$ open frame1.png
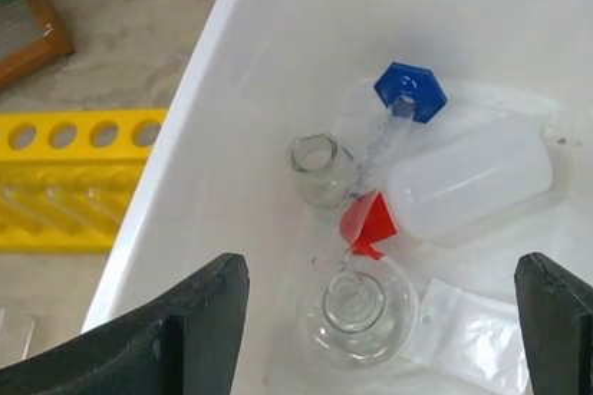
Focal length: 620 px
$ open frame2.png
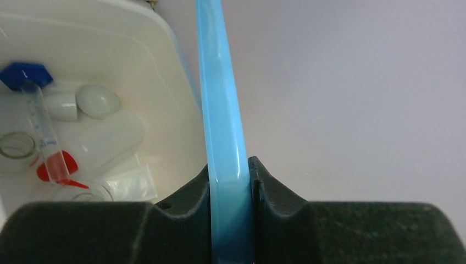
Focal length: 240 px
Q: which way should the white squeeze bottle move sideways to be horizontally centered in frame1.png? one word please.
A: Left.
